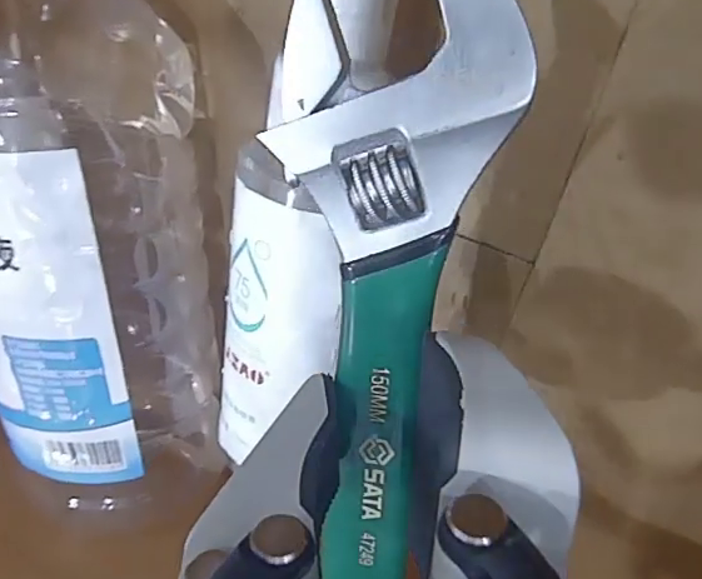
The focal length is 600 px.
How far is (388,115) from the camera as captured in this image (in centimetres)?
9.6

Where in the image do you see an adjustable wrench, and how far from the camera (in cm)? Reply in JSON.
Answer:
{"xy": [394, 238], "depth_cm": 10.1}

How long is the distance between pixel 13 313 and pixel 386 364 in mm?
89

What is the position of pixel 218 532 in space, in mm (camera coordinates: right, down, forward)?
(-21, 36, 86)

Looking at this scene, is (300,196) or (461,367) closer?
(461,367)

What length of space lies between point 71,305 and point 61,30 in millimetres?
58

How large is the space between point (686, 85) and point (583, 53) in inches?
0.84

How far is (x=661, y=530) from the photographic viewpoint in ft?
0.507

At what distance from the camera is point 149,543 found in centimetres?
18.3

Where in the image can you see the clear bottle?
(20, 249)

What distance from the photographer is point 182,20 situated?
0.168 meters

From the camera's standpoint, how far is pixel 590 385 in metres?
0.151

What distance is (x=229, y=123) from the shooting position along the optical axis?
17.3cm

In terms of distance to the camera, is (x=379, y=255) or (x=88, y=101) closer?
(x=379, y=255)

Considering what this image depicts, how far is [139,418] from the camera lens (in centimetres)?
16.1

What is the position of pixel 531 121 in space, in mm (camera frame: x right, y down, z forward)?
(38, -36, 136)

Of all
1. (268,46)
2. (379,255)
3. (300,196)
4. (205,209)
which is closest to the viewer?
(379,255)

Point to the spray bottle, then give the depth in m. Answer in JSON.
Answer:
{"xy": [260, 299], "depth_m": 0.142}

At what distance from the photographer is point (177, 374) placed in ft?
0.551
